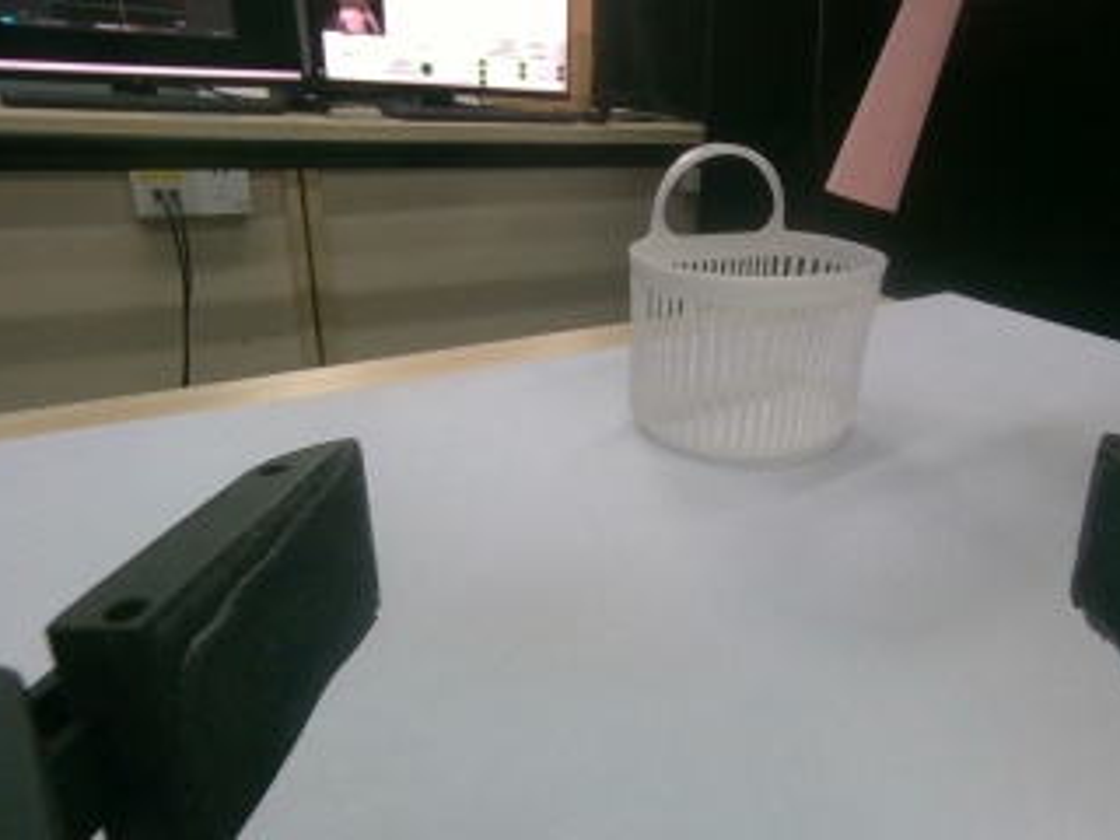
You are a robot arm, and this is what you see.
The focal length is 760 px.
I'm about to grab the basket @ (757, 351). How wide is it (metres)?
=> 0.122 m
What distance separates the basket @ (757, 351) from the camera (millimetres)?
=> 344 mm
